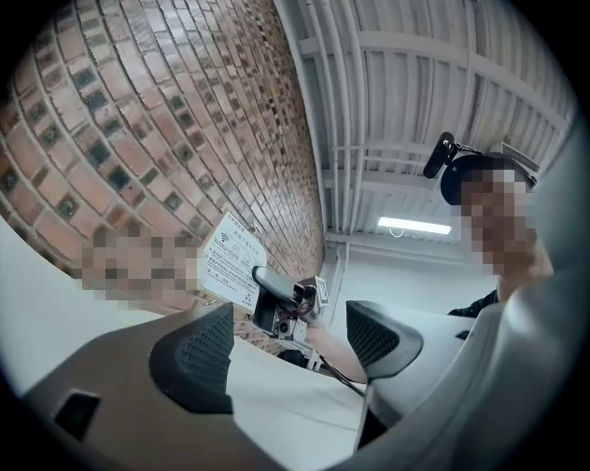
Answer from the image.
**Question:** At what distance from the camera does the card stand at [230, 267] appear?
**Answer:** 0.182 meters

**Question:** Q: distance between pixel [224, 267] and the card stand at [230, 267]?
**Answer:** 0.009 meters

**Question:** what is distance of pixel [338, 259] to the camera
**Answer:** 3.042 meters

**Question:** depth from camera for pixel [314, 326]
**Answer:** 0.256 meters

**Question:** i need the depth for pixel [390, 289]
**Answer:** 2.558 meters

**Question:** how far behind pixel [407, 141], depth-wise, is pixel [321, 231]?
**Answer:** 1.131 meters

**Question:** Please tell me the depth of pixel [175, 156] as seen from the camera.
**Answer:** 0.282 meters

